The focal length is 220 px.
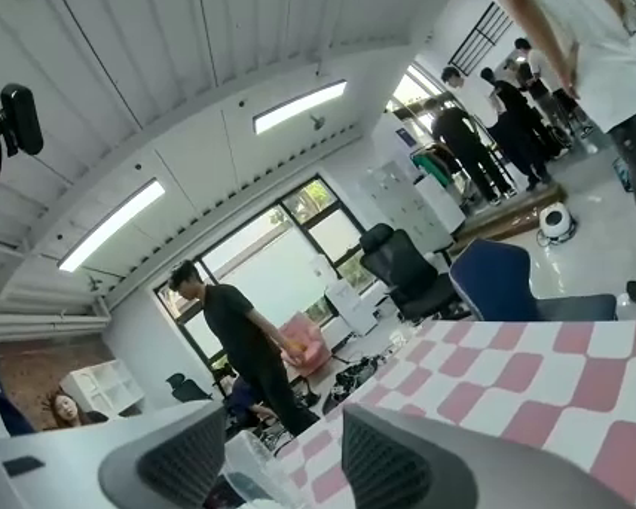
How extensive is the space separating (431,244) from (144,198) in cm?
383.8

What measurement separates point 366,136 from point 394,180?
1.37 metres

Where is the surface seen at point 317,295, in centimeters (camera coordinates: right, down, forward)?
(-0.5, 68.1, 372.4)

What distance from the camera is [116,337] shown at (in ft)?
8.27

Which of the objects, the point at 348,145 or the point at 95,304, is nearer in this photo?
the point at 95,304

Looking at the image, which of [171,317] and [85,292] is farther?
[171,317]

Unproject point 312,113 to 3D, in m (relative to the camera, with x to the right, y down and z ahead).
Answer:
(-0.028, -2.042, 3.098)

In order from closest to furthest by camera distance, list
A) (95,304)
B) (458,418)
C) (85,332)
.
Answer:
(458,418) → (85,332) → (95,304)

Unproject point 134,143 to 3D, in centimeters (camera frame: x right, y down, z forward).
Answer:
(-142.6, -97.5, 141.3)

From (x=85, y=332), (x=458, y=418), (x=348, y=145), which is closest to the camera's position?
(x=458, y=418)

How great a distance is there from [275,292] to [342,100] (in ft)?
10.56

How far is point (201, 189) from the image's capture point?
2.74 metres

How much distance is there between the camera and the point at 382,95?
349.6cm

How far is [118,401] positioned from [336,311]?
11.085 ft

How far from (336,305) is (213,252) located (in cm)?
220.0

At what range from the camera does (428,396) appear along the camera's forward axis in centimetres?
37.8

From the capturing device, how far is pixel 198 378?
2727 millimetres

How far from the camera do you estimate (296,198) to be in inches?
157.92

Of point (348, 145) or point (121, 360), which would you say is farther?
point (348, 145)

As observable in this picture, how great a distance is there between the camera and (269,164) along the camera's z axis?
348.5cm

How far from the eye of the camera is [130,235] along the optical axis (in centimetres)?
224.8

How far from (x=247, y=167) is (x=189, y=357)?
2.98 metres

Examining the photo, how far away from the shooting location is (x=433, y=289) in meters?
1.79
